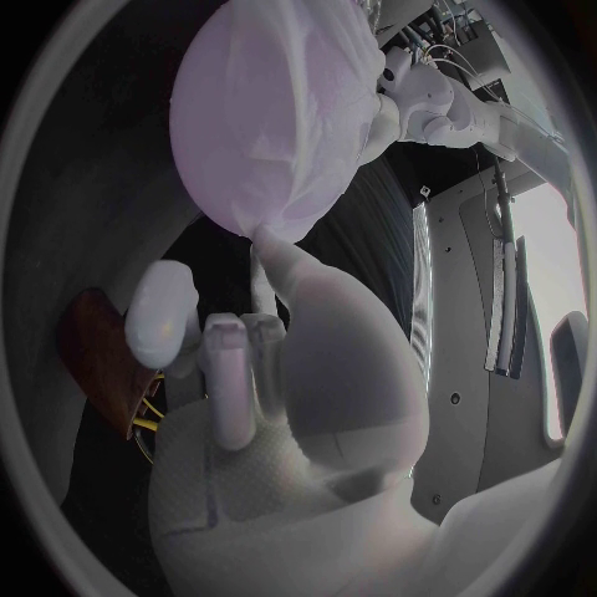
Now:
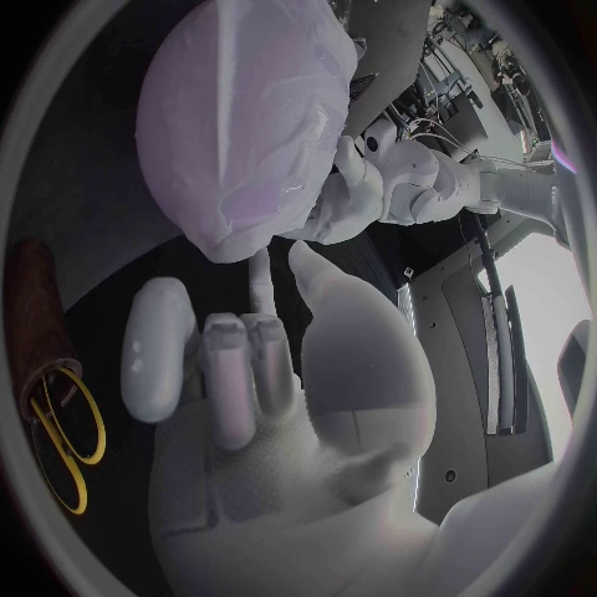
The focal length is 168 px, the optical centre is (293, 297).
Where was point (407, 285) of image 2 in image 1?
[423, 204]
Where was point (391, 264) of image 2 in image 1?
[407, 184]
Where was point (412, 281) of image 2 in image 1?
[428, 201]
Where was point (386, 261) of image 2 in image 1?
[401, 179]
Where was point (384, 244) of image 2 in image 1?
[399, 161]
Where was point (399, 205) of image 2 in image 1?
moved
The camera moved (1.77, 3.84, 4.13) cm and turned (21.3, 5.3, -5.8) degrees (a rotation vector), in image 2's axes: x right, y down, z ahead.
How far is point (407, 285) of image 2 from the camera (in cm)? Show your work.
Match in image 1: (423, 204)
Lens distortion: too large to triangulate
Depth by eye ≈ 231.4 cm
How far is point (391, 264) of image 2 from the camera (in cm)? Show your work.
Match in image 1: (407, 184)
Lens distortion: too large to triangulate
Depth by eye ≈ 235.1 cm
